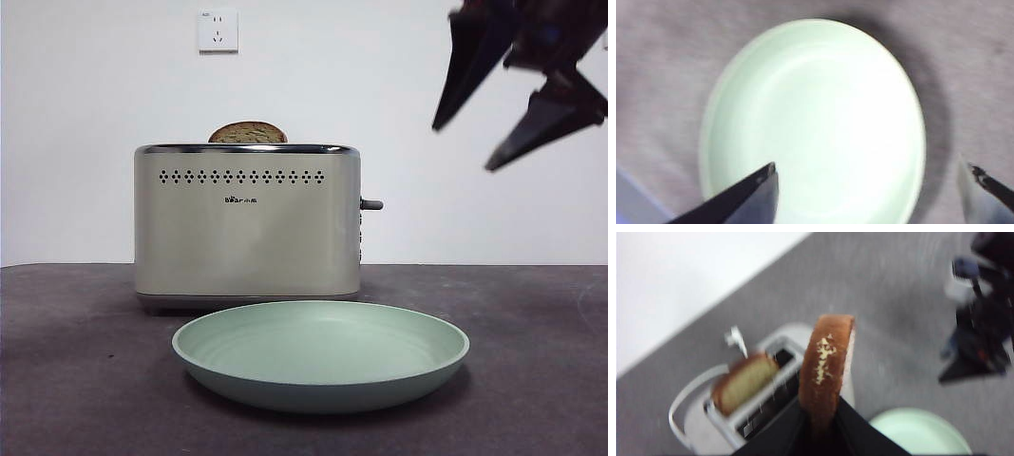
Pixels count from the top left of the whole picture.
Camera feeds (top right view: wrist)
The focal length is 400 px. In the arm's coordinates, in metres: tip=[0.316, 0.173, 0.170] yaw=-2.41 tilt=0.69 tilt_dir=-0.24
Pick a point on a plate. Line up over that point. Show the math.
Plate: pixel (811, 142)
Going straight down, the gripper lands at: (964, 173)
Error right in the image ~ -0.119 m
Error up in the image ~ 0.023 m
Image right, in the arm's axes = (cos(yaw), sin(yaw)) = (cos(-2.41), sin(-2.41)) = (-0.744, -0.668)
Image up, in the arm's axes = (-sin(yaw), cos(yaw)) = (0.668, -0.744)
Move = error right * image right + error up * image up = -0.119 * (-0.744, -0.668) + 0.023 * (0.668, -0.744) = (0.104, 0.062) m
New position = tip + move = (0.316, 0.173) + (0.104, 0.062) = (0.420, 0.235) m
Length of the move = sqrt(0.104**2 + 0.062**2) = 0.121 m
Lined up to begin with (within 0.02 m)? 0.121 >= 0.02, so no
